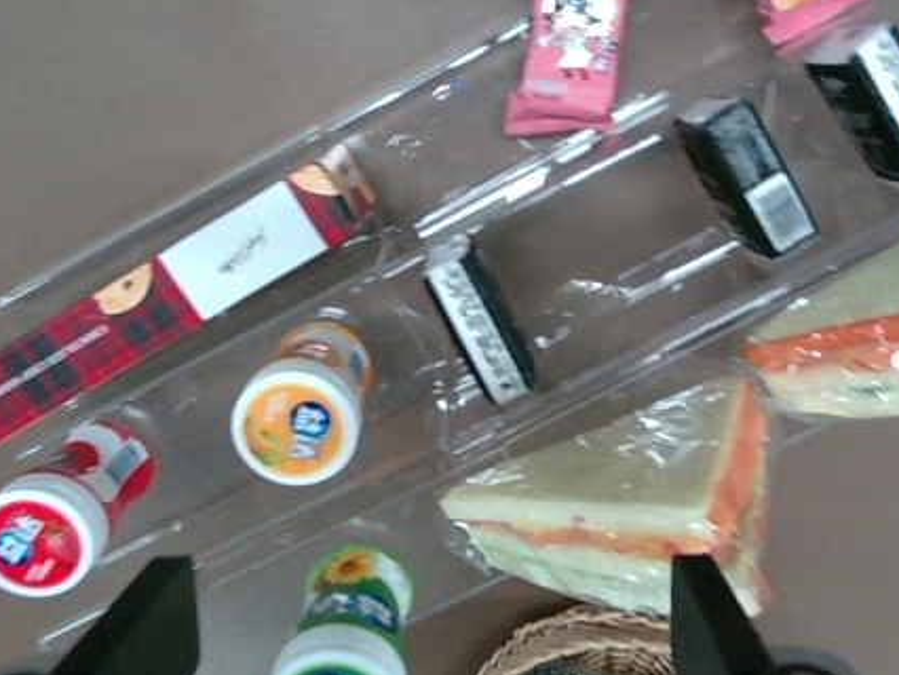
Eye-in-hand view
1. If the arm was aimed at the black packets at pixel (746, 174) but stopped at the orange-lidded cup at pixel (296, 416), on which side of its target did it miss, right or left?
left
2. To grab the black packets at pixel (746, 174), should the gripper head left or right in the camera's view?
right
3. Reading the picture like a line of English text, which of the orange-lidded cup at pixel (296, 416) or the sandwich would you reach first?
the orange-lidded cup
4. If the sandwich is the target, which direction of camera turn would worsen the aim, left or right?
left
